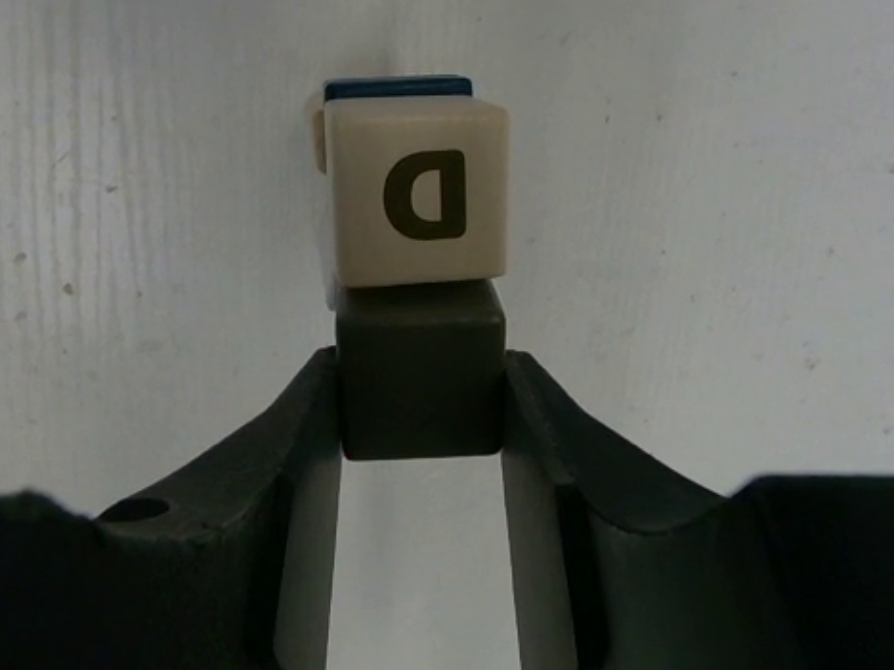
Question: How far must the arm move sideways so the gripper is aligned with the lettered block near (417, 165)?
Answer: left by 0.002 m

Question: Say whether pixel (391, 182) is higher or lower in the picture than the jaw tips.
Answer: higher

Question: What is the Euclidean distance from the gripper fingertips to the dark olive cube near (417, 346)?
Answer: 0.021 m

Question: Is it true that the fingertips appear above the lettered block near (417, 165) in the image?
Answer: no

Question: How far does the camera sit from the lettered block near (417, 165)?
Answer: 0.129 m

